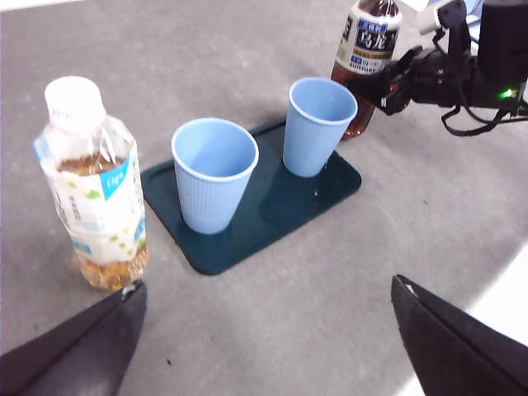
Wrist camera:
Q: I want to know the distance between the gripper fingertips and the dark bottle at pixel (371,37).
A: about 41.5 cm
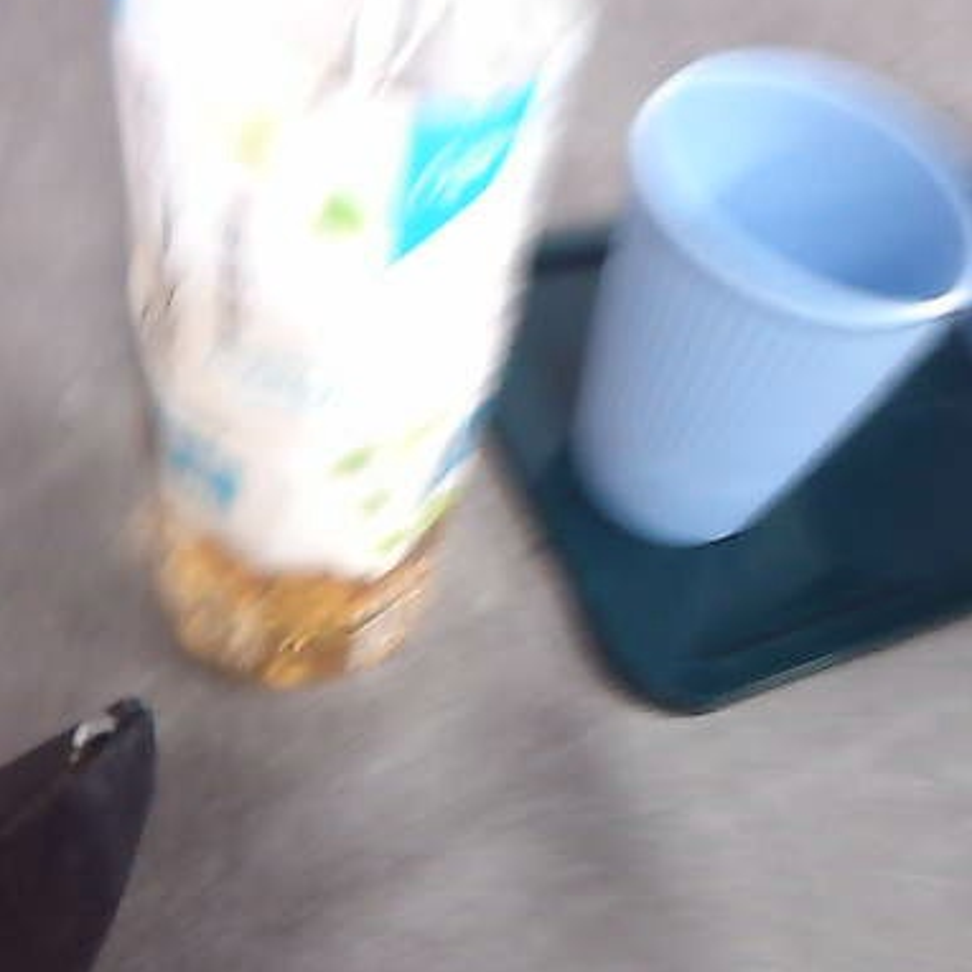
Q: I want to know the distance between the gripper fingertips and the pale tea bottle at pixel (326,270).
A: about 7.7 cm
